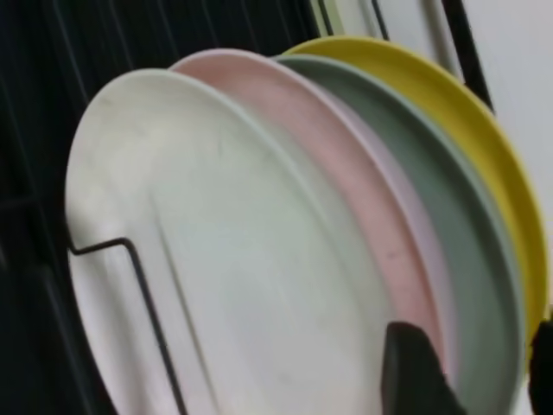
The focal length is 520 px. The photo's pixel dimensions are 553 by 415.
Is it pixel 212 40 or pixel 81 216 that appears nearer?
pixel 81 216

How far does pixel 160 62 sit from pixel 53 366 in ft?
0.591

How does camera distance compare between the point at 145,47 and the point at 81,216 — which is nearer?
the point at 81,216

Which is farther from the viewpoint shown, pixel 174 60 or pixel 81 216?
pixel 174 60

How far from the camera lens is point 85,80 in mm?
289

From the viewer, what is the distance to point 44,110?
27.5 centimetres

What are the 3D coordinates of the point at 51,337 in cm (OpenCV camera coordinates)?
(-10.6, 5.6, 26.0)

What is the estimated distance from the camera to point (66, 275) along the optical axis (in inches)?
10.53

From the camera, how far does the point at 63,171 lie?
10.86 inches

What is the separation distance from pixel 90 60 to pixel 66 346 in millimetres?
154

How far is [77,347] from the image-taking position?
0.871ft

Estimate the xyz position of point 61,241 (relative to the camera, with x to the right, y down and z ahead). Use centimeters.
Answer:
(-10.4, 0.9, 26.9)

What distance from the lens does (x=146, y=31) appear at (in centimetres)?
31.4

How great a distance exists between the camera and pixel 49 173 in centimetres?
27.2

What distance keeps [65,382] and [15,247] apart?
7.0 centimetres

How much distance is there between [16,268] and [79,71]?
110mm

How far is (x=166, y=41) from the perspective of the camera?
32.0 centimetres

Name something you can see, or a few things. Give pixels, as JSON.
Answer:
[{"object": "white plate", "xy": [232, 259]}]
